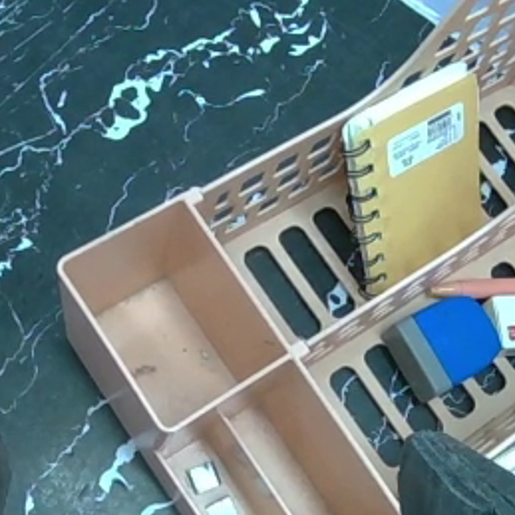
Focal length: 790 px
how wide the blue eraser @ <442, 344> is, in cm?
5.5 cm
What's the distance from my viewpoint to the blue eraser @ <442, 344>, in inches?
15.8 in
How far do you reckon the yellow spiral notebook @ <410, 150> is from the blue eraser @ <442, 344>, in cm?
9.9 cm
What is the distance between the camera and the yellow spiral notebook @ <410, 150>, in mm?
377 mm
